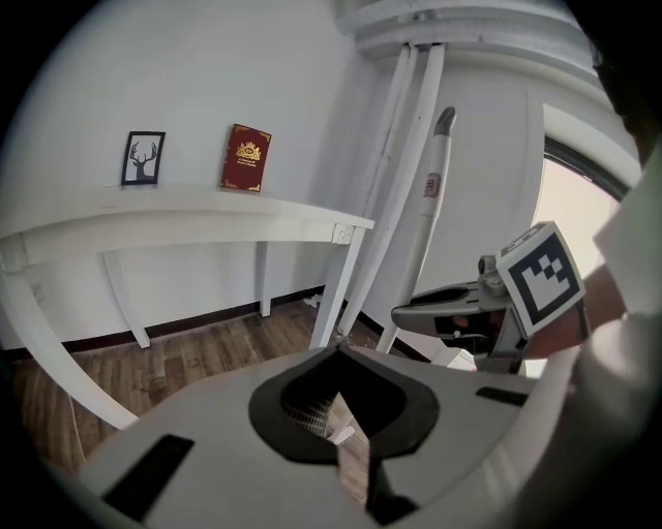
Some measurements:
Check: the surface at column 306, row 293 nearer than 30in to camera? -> No
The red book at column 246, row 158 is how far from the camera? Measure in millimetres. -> 536mm
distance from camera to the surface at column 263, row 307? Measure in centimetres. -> 92cm
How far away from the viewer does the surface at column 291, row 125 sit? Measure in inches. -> 24in
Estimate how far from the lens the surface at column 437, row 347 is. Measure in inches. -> 32in
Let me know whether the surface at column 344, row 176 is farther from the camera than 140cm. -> No
